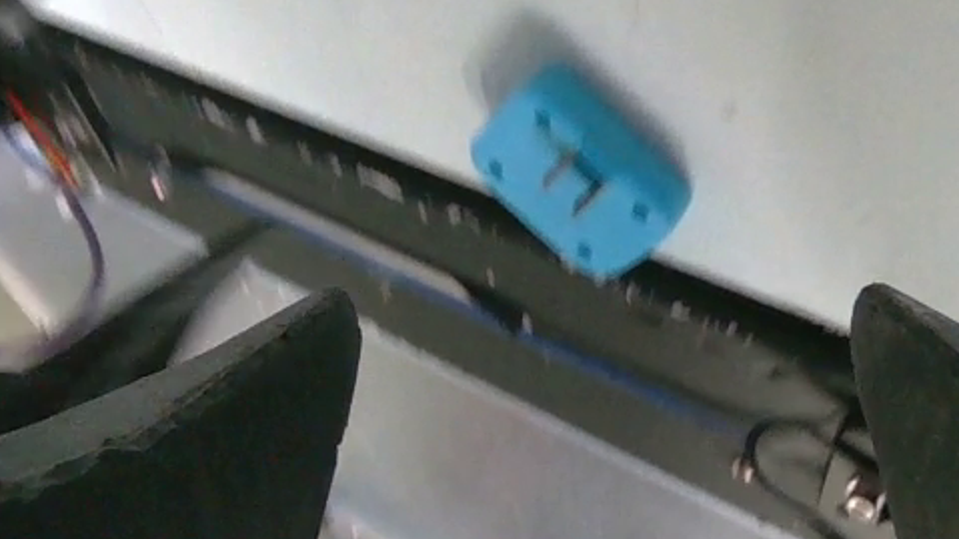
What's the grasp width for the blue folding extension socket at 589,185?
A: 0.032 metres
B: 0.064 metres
B: 0.064 metres
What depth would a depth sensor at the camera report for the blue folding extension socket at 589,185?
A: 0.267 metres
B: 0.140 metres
A: 0.267 metres
